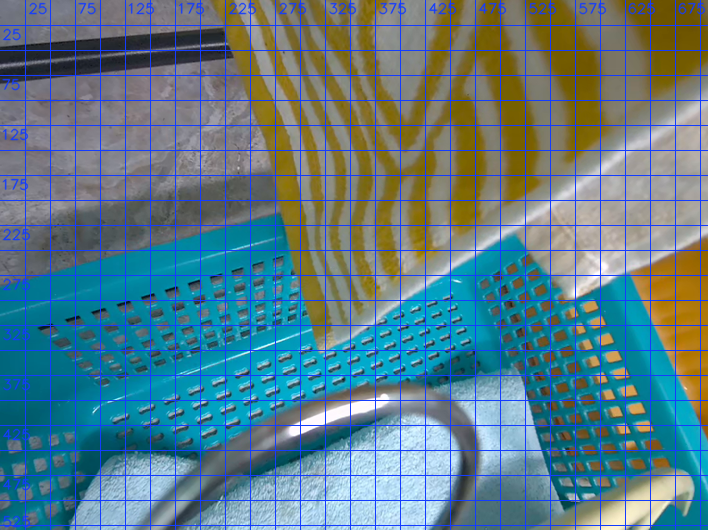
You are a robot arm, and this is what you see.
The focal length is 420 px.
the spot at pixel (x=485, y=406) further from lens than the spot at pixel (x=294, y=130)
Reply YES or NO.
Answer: YES
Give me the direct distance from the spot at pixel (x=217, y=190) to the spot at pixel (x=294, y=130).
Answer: approximately 16.7 cm
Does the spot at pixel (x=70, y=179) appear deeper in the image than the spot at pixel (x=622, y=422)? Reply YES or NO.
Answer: YES
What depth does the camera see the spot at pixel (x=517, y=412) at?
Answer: approximately 28.6 cm
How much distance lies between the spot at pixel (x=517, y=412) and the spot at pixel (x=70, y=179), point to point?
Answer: approximately 34.0 cm
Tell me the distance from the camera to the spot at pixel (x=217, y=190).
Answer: approximately 31.5 cm
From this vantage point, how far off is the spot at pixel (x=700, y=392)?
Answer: approximately 36.2 cm
